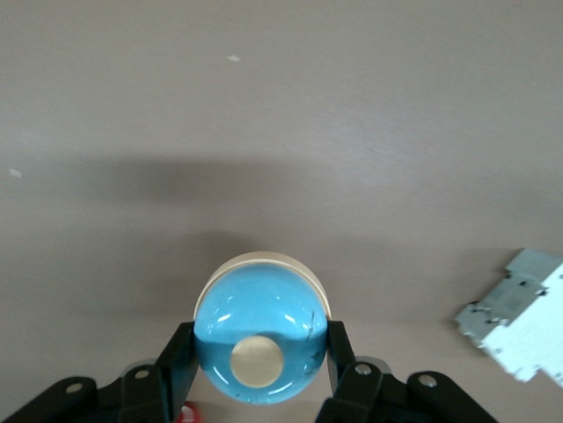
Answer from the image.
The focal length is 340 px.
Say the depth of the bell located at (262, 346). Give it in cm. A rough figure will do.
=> The camera is 13 centimeters from the bell located at (262, 346).
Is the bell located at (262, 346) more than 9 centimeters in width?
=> no
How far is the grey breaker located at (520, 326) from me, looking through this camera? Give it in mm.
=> Its depth is about 216 millimeters.
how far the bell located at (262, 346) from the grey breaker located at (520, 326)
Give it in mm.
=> My estimate is 184 millimeters.
